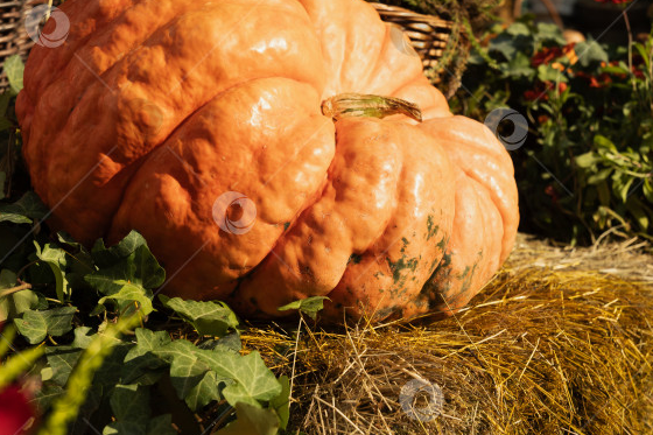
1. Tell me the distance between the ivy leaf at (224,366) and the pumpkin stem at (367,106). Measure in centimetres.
Looks like 30.9 cm.
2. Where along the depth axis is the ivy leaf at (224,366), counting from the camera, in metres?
Estimated at 0.802 m.
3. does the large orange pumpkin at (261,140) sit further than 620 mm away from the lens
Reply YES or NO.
YES
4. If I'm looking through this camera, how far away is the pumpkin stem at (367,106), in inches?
39.5 in, roughly.
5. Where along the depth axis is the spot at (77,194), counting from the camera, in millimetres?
The camera is 941 mm from the spot at (77,194).
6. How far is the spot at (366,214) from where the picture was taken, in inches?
I'd estimate 36.2 in.
